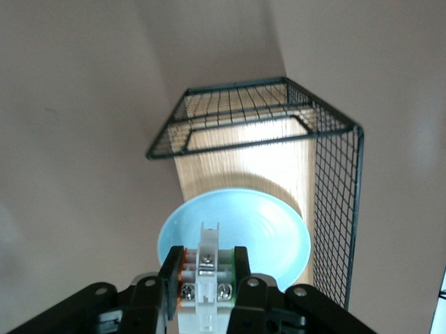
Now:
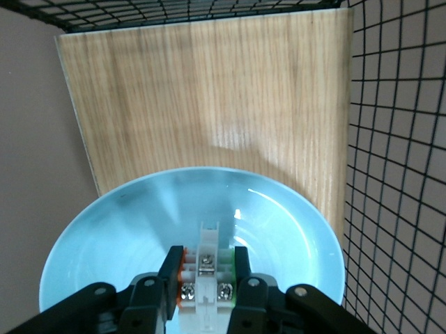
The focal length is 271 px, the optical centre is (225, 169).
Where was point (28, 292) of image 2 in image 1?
[121, 241]
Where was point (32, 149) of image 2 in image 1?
[126, 154]
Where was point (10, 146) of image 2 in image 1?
[114, 152]
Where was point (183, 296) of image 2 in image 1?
moved
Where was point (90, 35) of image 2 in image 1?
[184, 126]
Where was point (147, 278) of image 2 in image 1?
on the gripper
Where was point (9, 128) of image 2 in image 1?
[114, 141]
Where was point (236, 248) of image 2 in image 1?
on the gripper
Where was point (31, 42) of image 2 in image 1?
[128, 90]
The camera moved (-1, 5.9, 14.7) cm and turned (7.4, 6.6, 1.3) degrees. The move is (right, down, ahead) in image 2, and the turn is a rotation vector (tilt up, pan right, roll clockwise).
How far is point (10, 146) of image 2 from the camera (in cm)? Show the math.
Match in image 1: (114, 152)
Lens distortion: small
With the camera's turn undone = (114, 152) rotated by (-7.4, -6.6, -1.3) degrees = (75, 190)
Shift in x = 75 − 10 = 65 px
Pixels from centre = 75 − 225 = -150 px
Depth = (focal length × move right − pixels from centre × move ahead) / shift = (271 × (-1) − (-150) × 14.7) / 65 = (-271 − (-2205)) / 65 = 1934 / 65 = 29.8 cm
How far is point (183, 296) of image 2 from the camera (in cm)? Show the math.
Match in image 1: it moved, so can't triangulate
Depth ≈ 13.2 cm
